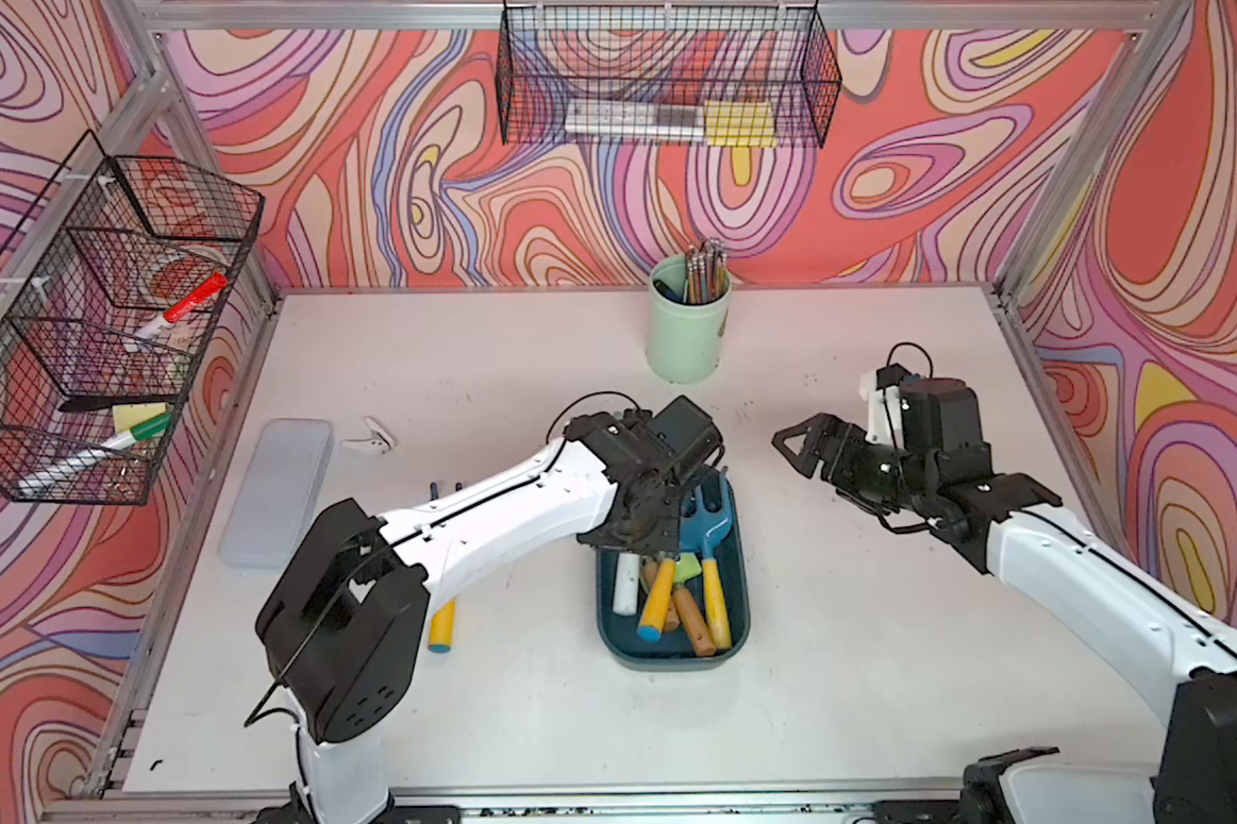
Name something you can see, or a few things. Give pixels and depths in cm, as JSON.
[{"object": "clear box in basket", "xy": [613, 122], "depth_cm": 83.8}, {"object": "mint green pen cup", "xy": [688, 295], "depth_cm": 106.0}, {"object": "aluminium frame post", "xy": [1098, 146], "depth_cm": 104.9}, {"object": "black wire side basket", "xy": [60, 380], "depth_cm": 75.3}, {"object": "black wire back basket", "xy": [670, 55], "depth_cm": 98.9}, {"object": "yellow item in basket", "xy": [752, 116], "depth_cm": 92.6}]
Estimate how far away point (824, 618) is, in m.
0.896
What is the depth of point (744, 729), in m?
0.826
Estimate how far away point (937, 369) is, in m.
1.124
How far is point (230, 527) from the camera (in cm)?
95.5
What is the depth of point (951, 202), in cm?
115.3
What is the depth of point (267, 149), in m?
1.067
